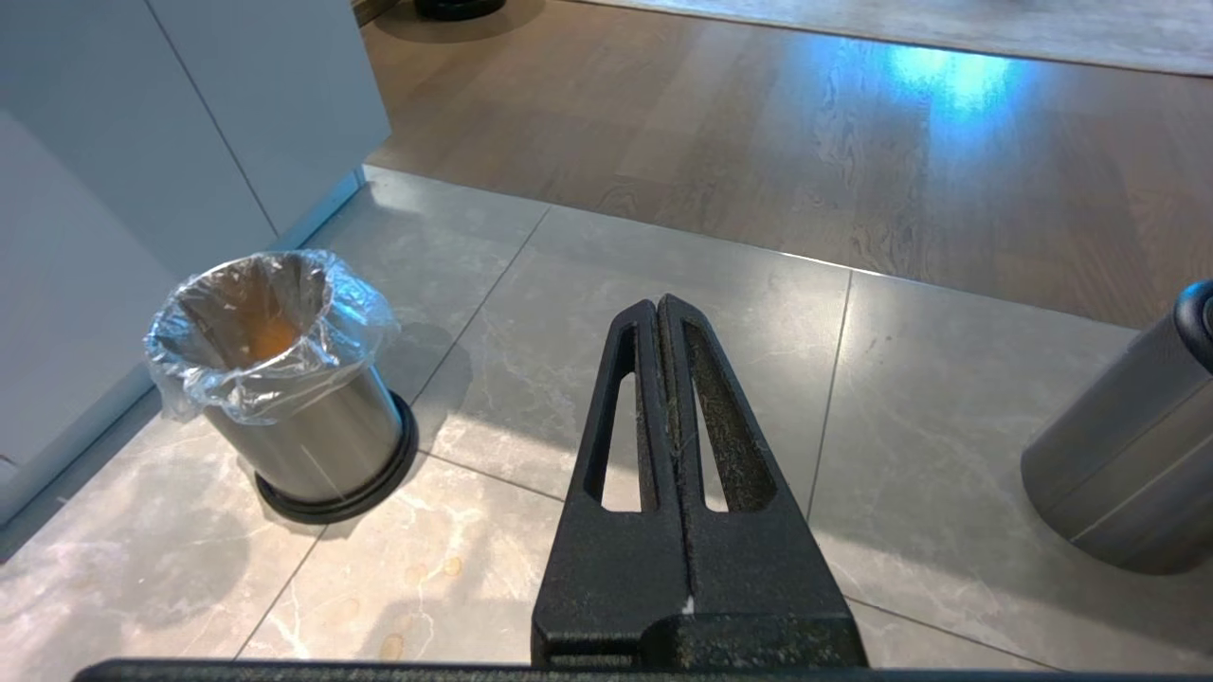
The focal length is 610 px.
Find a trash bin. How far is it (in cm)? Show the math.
Pixel: (271, 330)
Edges: (189, 279), (406, 472)
Apparent span = sqrt((406 - 189)^2 + (472 - 279)^2) = 290 px
True span: about 35.3 cm
Distance = focal length * true span / apparent span = 610 * 35.3 / 290 = 74.3 cm
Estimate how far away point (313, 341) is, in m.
0.624
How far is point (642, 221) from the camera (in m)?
1.156
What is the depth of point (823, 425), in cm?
86.1
